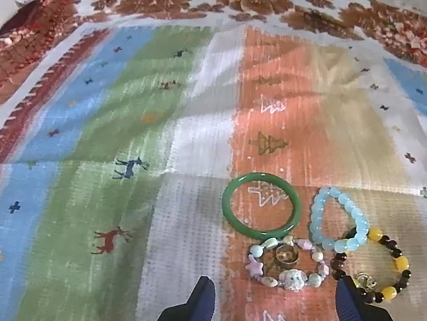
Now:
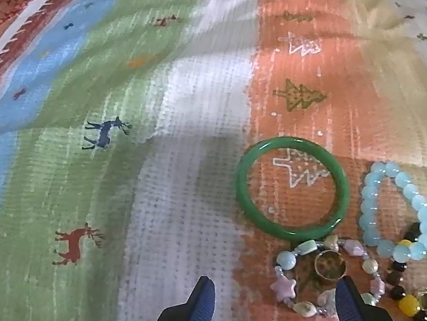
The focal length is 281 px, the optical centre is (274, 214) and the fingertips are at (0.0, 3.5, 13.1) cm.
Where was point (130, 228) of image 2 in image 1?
[151, 230]
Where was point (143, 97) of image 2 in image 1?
[157, 144]
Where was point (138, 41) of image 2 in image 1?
[148, 101]
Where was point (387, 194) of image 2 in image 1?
[333, 209]
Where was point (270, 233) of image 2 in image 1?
[245, 235]
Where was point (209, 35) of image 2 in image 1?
[202, 98]
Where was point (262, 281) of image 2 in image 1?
[240, 265]
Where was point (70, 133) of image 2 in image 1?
[103, 166]
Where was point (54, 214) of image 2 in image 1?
[93, 220]
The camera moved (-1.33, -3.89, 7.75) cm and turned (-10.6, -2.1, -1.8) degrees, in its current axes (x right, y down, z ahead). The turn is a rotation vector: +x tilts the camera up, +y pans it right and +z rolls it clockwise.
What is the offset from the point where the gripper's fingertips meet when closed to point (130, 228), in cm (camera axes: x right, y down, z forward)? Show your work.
Same point in image 1: (151, 230)
Lens distortion: large, but it has little effect on this depth
With the camera's turn undone = (151, 230) rotated by (10.6, 2.1, 1.8) degrees = (163, 174)
Parallax in y = 174 - 228 = -54 px
Pixels from centre = 174 - 214 = -40 px
Depth = (focal length · move down - pixels from centre · move ahead) / parallax = (281 · (-3.89) - (-40) · 7.75) / (-54) = (-1093.09 - (-310)) / (-54) = -783.09 / (-54) = 14.5 cm
Right of the camera ≈ -8.3 cm
Down from the camera ≈ 0.8 cm
Offset = (right, down, depth) - fingertips = (-8.3, 0.8, 14.5) - (0.0, 3.5, 13.1) = (-8.3, -2.7, 1.4) cm
Between the fingers? no
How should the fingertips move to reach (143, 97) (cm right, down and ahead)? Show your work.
Same point in image 1: (157, 144)
Lens distortion: too large to triangulate
Estimated depth ≈ 18.2 cm
Right of the camera ≈ -9.9 cm
Down from the camera ≈ -8.8 cm
Offset = (right, down, depth) - fingertips = (-9.9, -8.8, 18.2) - (0.0, 3.5, 13.1) = (-9.9, -12.3, 5.1) cm
Between the fingers? no
